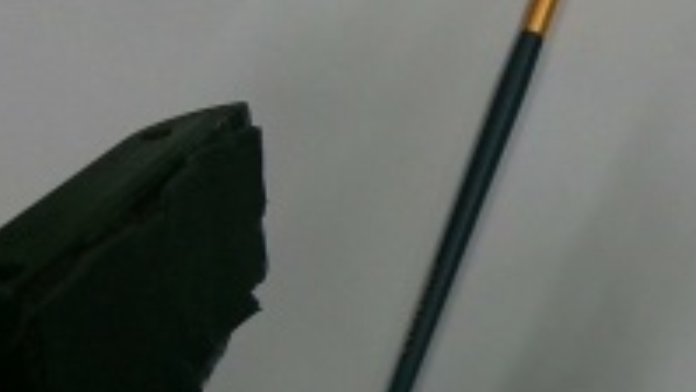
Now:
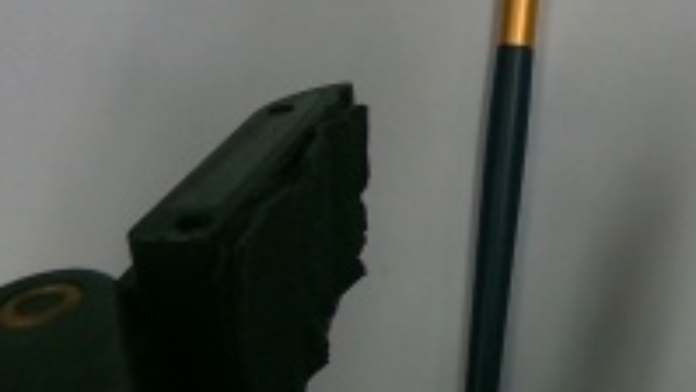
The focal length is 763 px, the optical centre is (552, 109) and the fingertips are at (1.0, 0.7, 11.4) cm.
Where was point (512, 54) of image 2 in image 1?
[528, 38]
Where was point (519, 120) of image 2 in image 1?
[523, 78]
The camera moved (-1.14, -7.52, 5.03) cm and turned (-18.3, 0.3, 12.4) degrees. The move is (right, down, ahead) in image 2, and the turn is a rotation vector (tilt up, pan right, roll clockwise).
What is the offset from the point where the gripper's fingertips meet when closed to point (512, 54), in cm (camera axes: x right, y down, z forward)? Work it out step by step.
Same point in image 1: (528, 38)
Lens distortion: small
Corrected for the turn = (528, 38) rotated by (18.3, -0.3, -12.4) degrees = (478, -214)
Shift in y = -214 − 54 = -268 px
Pixels from centre = -214 − 109 = -323 px
Depth = (focal length × move down − pixels from centre × move ahead) / shift = (763 × (-7.52) − (-323) × 5.03) / (-268) = (-5737.76 − (-1624.69)) / (-268) = -4113.07 / (-268) = 15.3 cm
Right of the camera = (x − centre x) × depth / focal length = (512 − 552) × 15.3 / 763 = -0.8 cm
Down from the camera = (y − centre y) × depth / focal length = (54 − 109) × 15.3 / 763 = -1.1 cm
From the fingertips = (right, down, depth) − fingertips = (-0.8, -1.1, 15.3) − (1.0, 0.7, 11.4) = (-1.8, -1.8, 3.9) cm
Would closing now pinch that exact spot? no
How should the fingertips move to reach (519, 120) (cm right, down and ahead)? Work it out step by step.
Same point in image 1: (523, 78)
Lens distortion: small
Corrected for the turn = (523, 78) rotated by (18.3, -0.3, -12.4) degrees = (483, -168)
Shift in y = -168 − 120 = -288 px
Pixels from centre = -168 − 109 = -277 px
Depth = (focal length × move down − pixels from centre × move ahead) / shift = (763 × (-7.52) − (-277) × 5.03) / (-288) = (-5737.76 − (-1393.31)) / (-288) = -4344.45 / (-288) = 15.1 cm
Right of the camera = (x − centre x) × depth / focal length = (519 − 552) × 15.1 / 763 = -0.7 cm
Down from the camera = (y − centre y) × depth / focal length = (120 − 109) × 15.1 / 763 = 0.2 cm
From the fingertips = (right, down, depth) − fingertips = (-0.7, 0.2, 15.1) − (1.0, 0.7, 11.4) = (-1.7, -0.5, 3.7) cm
Would closing now pinch that exact spot? no
